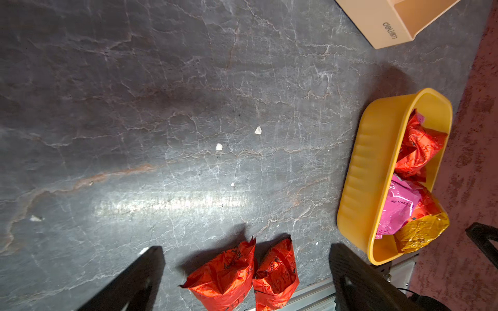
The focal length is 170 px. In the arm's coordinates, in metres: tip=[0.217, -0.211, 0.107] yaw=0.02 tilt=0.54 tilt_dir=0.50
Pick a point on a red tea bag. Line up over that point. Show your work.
Red tea bag: pixel (220, 283)
Spot straight below the gripper: (202, 186)
Offset right in the picture ≈ 0.005 m
Offset up in the picture ≈ -0.086 m
Picture right, in the arm's axes = (cos(yaw), sin(yaw)) = (cos(0.02), sin(0.02)) = (1.000, 0.020)
Picture up, in the arm's axes = (-sin(yaw), cos(yaw)) = (-0.020, 1.000)
Move = offset right · picture right + offset up · picture up = 0.005 · (1.000, 0.020) + (-0.086) · (-0.020, 1.000) = (0.007, -0.086) m
New position = tip + move = (0.217, -0.211) + (0.007, -0.086) = (0.224, -0.297) m
Distance to move = √(0.007² + (-0.086)²) = 0.086 m
Already lined up (within 0.02 m)? 0.086 ≥ 0.02, so no
